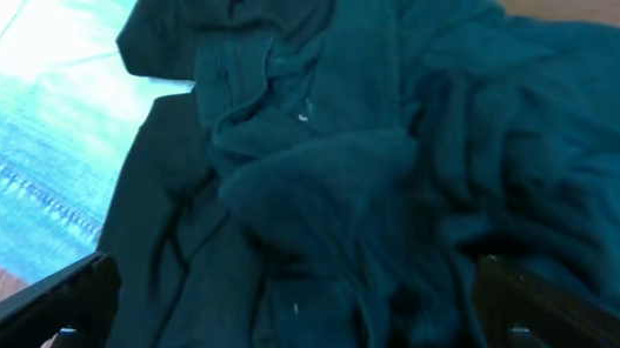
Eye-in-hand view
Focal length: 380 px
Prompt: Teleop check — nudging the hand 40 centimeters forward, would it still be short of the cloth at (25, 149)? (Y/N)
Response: N.

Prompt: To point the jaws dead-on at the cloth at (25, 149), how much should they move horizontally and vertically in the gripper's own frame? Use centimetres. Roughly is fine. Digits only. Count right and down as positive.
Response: (-17, 4)

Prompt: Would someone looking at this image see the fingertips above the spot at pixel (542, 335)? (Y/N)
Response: Y.

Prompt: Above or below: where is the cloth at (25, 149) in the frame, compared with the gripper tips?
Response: Above.

